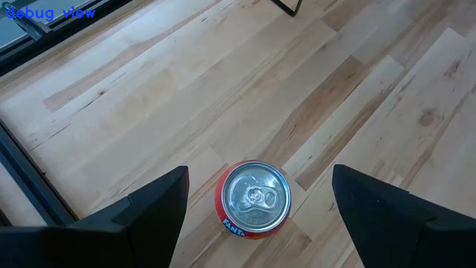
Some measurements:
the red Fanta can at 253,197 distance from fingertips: 8.2 cm
